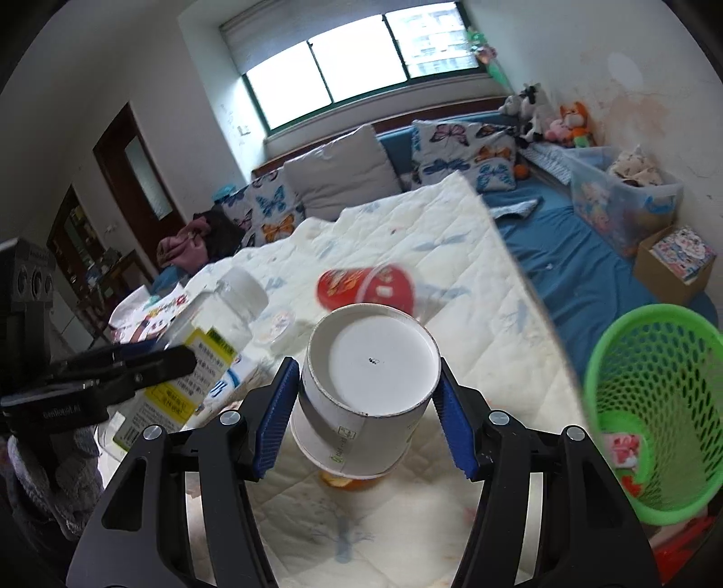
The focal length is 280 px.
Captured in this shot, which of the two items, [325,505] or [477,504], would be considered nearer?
[477,504]

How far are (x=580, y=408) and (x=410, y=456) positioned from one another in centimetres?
14.6

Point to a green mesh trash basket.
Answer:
[655,403]

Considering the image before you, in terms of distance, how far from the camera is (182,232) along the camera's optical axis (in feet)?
5.43

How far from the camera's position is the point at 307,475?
0.658ft

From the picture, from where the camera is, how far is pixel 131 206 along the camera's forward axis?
2.09 metres

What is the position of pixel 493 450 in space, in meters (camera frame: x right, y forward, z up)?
(0.036, 0.063, -0.044)

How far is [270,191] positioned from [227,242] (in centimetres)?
46.6

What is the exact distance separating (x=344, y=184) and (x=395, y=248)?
3.956 feet

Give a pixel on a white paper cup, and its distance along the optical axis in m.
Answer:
(366, 389), 0.091 m

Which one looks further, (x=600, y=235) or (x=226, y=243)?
(x=226, y=243)

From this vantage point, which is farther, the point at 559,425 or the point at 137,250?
the point at 137,250

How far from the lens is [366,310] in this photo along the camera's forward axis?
117 mm

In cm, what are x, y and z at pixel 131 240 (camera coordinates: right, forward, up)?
(-255.6, 223.3, 56.2)

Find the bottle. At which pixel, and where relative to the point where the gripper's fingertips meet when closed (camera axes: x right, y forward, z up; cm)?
(212, 334), offset (-9.3, 2.2, 1.0)

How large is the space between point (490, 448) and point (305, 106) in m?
2.71

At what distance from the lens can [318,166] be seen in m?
1.50

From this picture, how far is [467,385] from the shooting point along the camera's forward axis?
0.734 feet

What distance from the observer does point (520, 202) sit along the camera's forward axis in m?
1.03

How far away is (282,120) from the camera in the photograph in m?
2.17
